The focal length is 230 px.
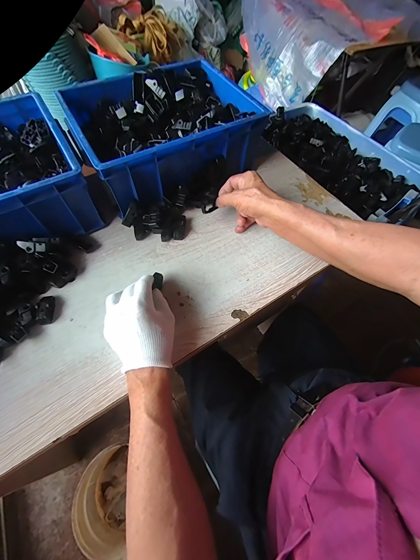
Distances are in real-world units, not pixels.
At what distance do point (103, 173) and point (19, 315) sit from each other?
0.828ft

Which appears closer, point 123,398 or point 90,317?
point 123,398

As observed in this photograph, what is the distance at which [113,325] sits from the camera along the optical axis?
314 millimetres

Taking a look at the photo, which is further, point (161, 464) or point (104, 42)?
point (104, 42)

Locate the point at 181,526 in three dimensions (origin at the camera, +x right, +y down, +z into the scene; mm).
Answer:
(-29, 248, 234)

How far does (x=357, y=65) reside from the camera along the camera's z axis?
5.119 ft

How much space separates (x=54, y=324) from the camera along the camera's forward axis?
14.29 inches

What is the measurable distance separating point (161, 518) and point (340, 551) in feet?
0.526

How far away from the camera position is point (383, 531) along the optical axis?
15.9cm

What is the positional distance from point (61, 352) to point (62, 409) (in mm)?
77

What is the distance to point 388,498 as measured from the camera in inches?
6.96

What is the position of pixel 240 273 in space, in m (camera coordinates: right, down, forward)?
(0.055, -0.012, 0.420)

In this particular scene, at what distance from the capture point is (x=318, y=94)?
1.713 m

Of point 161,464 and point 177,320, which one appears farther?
point 177,320

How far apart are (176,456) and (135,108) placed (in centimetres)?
61.8

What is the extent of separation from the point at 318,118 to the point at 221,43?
185.6 cm

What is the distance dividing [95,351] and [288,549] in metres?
0.311

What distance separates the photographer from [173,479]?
253mm

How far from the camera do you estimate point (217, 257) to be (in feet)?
1.424

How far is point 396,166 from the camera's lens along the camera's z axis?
68.1cm

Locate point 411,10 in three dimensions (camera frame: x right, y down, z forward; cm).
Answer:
(101.4, -135.7, 116.8)

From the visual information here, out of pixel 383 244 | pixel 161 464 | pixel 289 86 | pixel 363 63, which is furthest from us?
pixel 363 63

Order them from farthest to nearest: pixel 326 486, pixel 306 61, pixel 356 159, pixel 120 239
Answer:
pixel 306 61, pixel 356 159, pixel 120 239, pixel 326 486
